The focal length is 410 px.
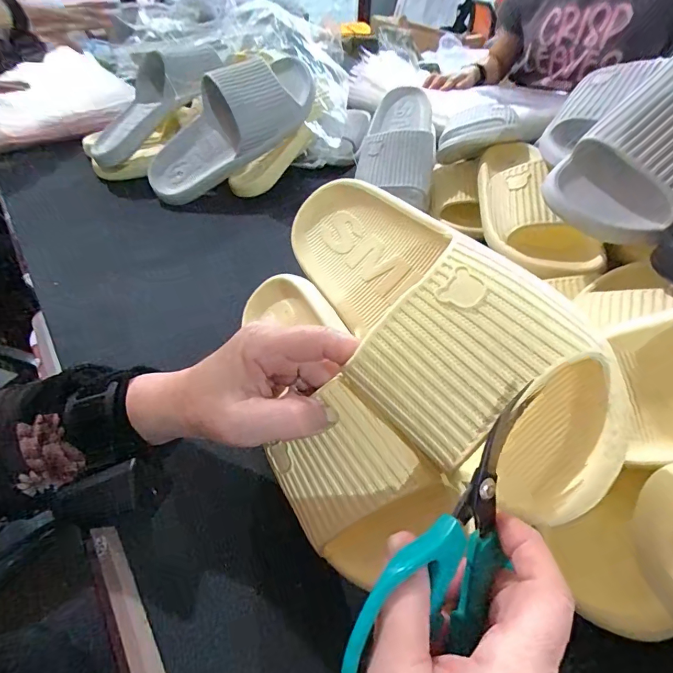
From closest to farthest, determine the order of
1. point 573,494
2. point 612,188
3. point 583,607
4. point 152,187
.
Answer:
point 573,494 → point 583,607 → point 612,188 → point 152,187

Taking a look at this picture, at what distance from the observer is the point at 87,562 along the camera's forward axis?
0.267m

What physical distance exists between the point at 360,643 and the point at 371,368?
0.373 feet

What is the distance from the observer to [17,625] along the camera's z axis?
0.820 ft

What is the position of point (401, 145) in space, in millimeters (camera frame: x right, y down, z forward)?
(90, -263, 565)

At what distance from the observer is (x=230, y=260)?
0.705 m

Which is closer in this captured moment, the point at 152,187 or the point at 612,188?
the point at 612,188

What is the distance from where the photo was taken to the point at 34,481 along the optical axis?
0.880 feet

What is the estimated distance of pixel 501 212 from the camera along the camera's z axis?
1.430 ft

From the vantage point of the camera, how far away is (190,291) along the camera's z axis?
76.2 centimetres

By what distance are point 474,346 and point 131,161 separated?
64.7 cm

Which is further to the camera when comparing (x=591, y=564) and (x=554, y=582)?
(x=591, y=564)

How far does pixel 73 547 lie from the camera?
0.268m

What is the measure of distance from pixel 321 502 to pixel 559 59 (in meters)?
1.206

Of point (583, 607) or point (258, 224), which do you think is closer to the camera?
point (583, 607)

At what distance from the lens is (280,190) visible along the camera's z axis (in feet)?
2.050

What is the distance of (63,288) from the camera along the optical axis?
2.500 ft

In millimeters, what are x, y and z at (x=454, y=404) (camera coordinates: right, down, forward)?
(56, 32, 196)

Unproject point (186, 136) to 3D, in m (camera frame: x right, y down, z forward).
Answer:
(-0.216, -0.287, 0.590)

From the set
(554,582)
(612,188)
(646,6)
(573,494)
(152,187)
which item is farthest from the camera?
(646,6)

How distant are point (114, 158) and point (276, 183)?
0.256 meters

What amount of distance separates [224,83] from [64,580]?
0.608m

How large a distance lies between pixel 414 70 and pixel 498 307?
1.036 meters
